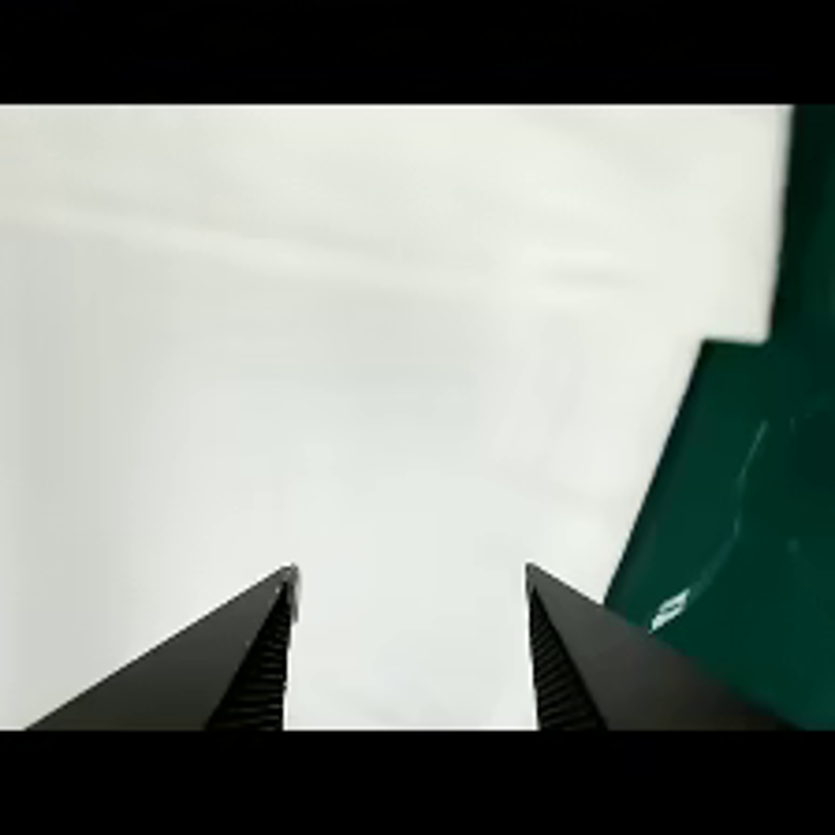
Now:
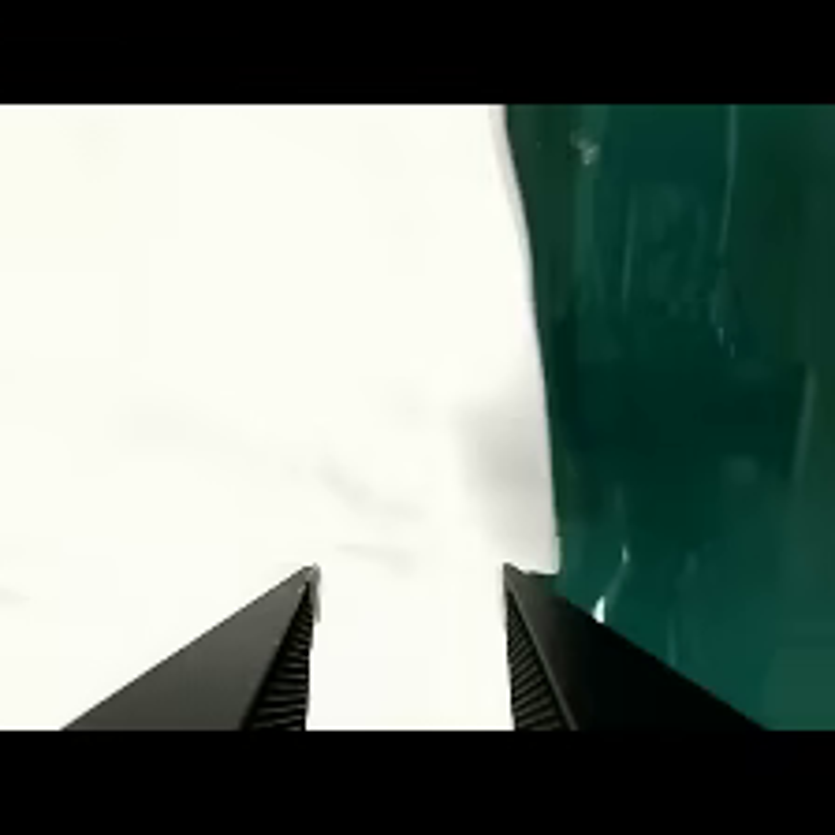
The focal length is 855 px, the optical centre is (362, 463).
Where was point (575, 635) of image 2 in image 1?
on the gripper
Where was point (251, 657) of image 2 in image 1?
on the gripper
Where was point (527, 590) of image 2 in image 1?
on the gripper
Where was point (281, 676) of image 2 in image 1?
on the gripper
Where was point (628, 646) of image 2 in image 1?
on the gripper
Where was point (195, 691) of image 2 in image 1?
on the gripper
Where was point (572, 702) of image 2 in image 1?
on the gripper
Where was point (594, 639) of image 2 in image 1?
on the gripper
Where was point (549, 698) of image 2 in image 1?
on the gripper
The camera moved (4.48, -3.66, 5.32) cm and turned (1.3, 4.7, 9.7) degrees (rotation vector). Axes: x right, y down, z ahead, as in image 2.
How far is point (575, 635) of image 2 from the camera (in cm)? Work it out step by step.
Match in image 1: it moves with the camera, so can't triangulate
Depth by eye: about 13.4 cm
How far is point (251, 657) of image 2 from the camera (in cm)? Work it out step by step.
Match in image 1: it moves with the camera, so can't triangulate
Depth by eye: about 12.4 cm
